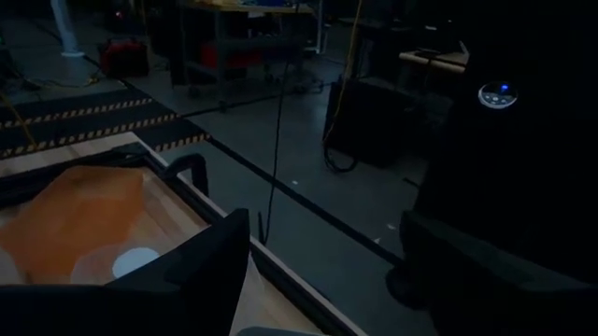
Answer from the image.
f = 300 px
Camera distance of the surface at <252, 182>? 2.11 metres or so.
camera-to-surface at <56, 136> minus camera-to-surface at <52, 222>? by 1.88 metres
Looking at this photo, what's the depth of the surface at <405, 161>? The camera is 2.60 metres from the surface at <405, 161>.
